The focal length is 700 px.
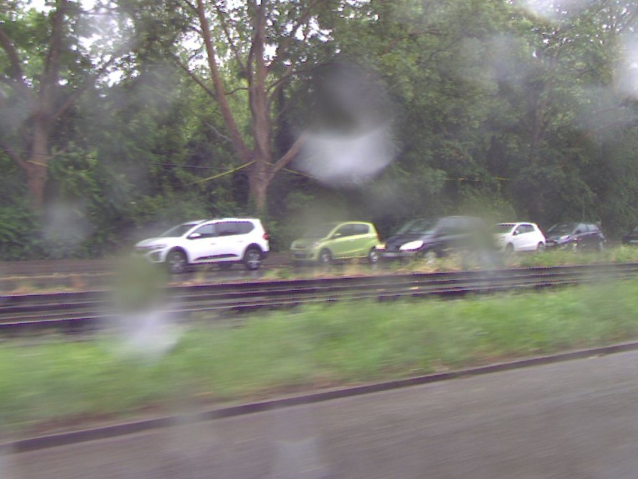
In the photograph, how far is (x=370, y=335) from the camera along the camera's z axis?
264 inches

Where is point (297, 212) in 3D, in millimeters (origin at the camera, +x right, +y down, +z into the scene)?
(-1091, -1241, 33625)

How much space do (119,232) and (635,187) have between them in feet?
130

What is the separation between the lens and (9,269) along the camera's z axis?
18.9m

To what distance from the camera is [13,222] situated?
22668 millimetres

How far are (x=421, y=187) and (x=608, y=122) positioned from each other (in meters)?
20.9

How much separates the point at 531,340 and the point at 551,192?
124ft

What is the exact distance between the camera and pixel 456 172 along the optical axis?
4043 cm

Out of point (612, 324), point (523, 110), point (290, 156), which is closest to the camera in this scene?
point (612, 324)

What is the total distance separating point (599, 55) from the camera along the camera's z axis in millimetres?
40904

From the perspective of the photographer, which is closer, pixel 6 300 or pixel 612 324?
pixel 612 324

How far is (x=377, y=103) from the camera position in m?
39.7

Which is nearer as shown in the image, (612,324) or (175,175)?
(612,324)

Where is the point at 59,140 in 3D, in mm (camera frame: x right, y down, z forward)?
(-10301, -3754, 26624)

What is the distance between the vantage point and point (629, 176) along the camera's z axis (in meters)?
52.9

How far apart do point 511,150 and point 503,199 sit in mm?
3114

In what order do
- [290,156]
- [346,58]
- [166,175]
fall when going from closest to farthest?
[166,175] < [346,58] < [290,156]

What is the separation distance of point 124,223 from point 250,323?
21.3 metres

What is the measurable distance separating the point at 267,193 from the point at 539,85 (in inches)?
763

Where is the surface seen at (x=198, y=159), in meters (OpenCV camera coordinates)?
(-5.56, -3.54, 31.67)

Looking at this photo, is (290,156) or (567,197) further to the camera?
(567,197)

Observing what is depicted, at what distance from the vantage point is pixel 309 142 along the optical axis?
113 ft

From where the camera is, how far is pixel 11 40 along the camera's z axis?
27.8 m
